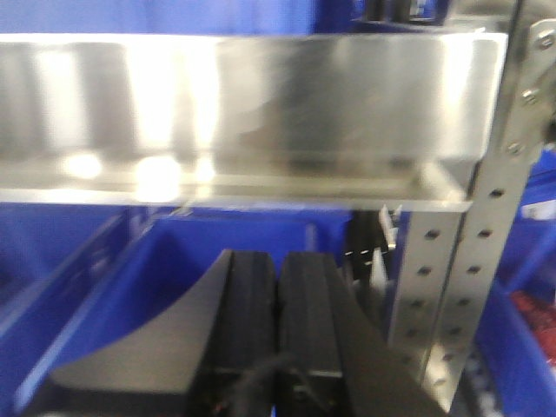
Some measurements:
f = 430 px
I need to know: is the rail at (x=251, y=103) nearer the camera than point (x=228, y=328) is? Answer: No
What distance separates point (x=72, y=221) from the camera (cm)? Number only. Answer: 92.3
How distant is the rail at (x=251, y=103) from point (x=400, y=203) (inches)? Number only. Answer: 4.7
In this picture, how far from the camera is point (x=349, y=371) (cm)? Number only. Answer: 6.8
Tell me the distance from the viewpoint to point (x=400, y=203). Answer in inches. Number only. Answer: 11.4
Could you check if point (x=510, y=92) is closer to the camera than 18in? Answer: Yes
